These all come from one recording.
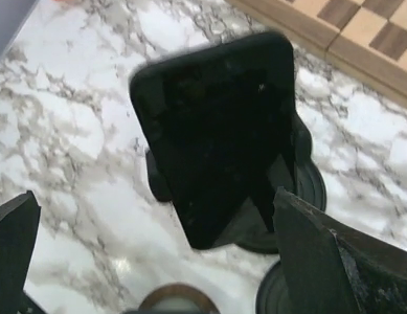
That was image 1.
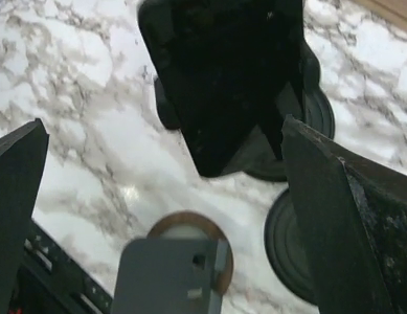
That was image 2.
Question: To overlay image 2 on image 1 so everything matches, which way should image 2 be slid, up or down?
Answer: Down

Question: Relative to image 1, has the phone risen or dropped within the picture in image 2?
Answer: Risen

